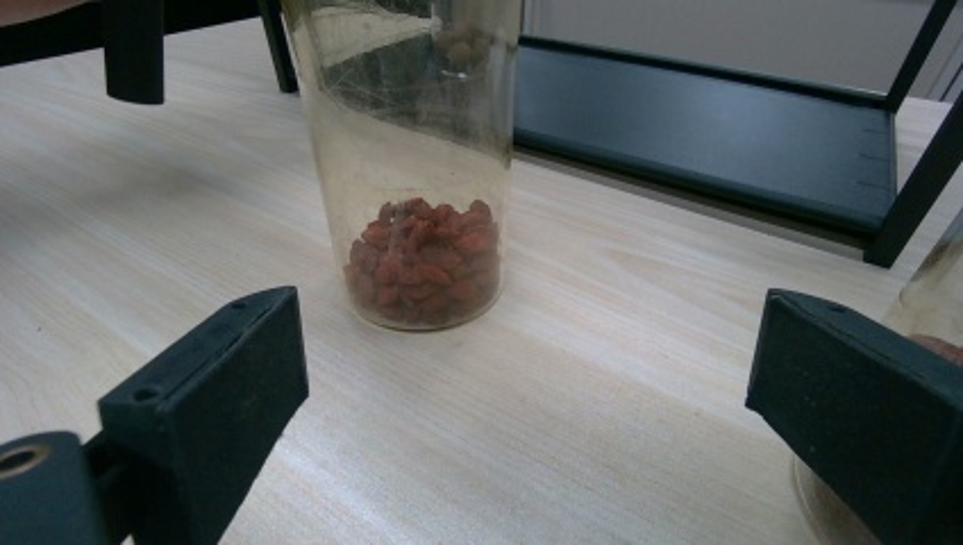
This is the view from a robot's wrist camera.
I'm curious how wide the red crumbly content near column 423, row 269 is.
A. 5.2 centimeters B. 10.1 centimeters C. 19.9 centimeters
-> A
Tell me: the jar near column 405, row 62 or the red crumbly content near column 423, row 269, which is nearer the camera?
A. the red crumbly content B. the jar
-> B
